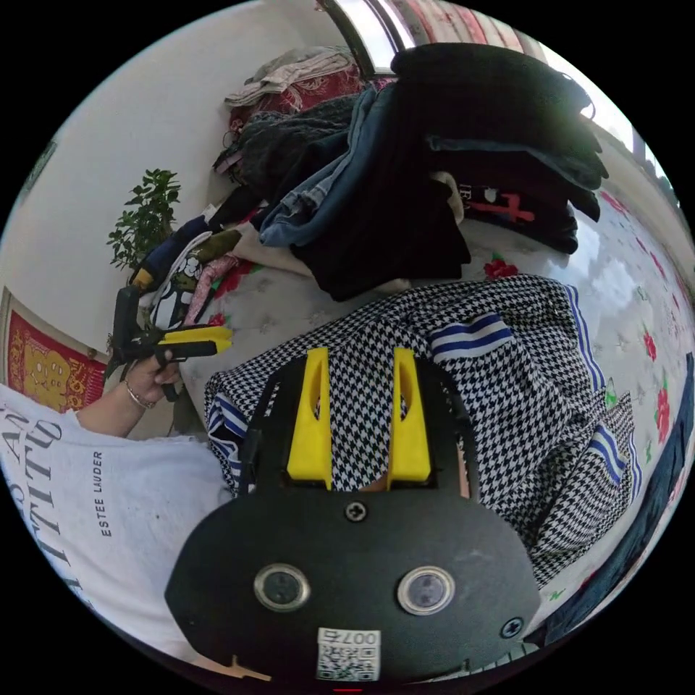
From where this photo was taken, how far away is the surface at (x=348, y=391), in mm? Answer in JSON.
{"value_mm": 263}
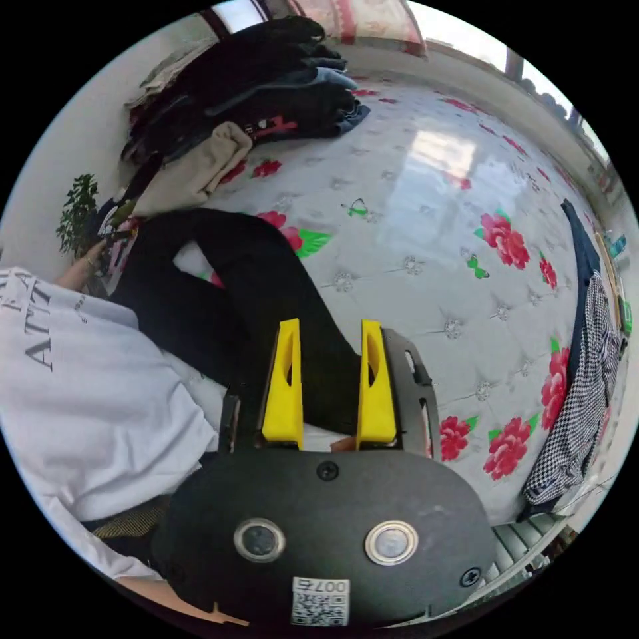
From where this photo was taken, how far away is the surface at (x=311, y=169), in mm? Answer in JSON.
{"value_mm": 343}
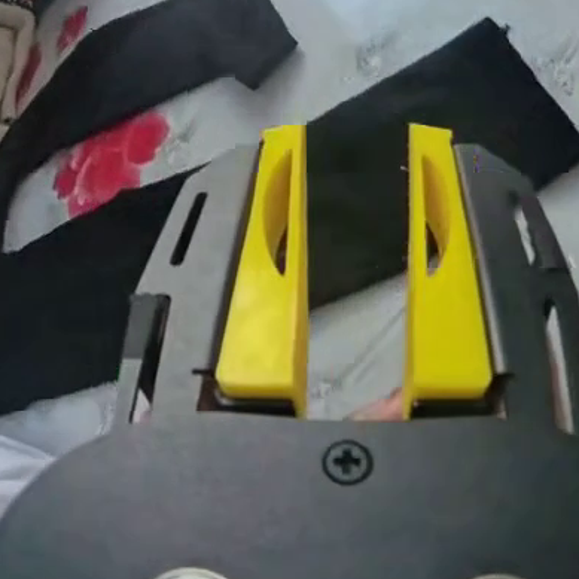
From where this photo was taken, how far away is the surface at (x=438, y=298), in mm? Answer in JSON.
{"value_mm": 73}
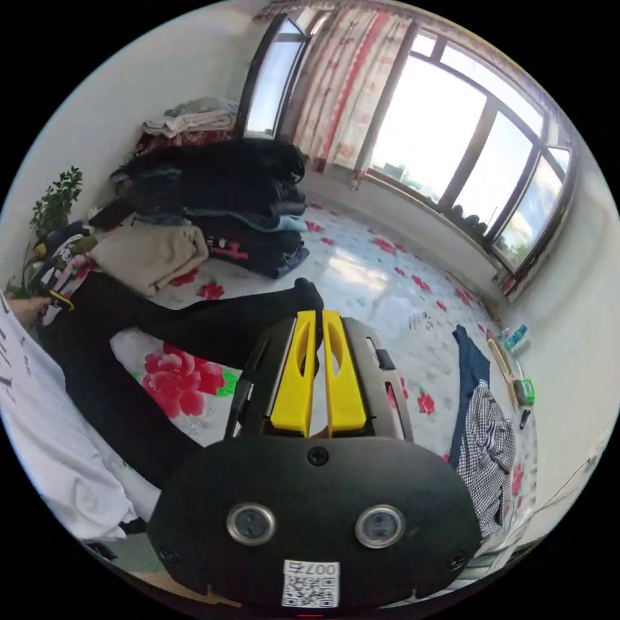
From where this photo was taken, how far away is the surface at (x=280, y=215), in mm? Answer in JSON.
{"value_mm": 429}
